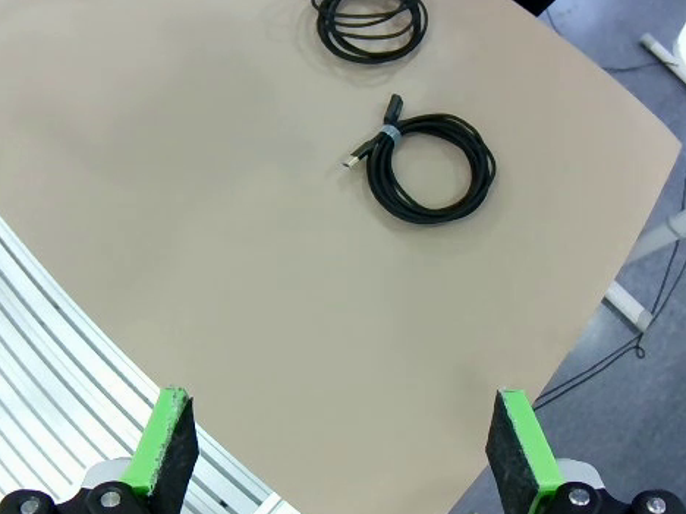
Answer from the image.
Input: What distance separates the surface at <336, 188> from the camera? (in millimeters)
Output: 512 millimeters
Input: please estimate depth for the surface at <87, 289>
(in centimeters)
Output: 47.0 centimeters
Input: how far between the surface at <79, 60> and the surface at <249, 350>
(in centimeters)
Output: 38.9 centimeters
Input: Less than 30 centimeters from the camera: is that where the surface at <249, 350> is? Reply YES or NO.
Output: NO
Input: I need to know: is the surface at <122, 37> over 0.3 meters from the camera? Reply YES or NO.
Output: YES
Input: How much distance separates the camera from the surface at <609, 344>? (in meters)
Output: 1.445 meters
